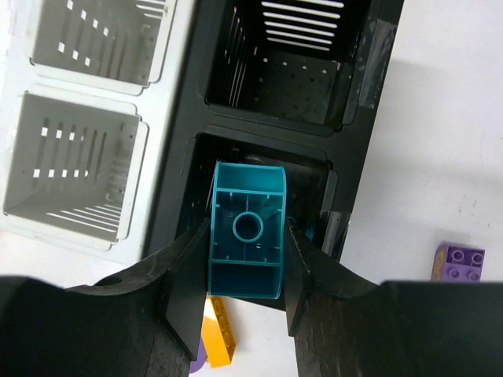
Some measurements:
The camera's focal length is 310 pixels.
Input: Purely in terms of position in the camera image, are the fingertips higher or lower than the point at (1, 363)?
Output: higher
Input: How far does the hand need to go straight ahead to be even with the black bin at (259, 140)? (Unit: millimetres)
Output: 45 millimetres
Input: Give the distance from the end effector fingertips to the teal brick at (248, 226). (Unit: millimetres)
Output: 8 millimetres
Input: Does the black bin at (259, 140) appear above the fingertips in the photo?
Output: yes
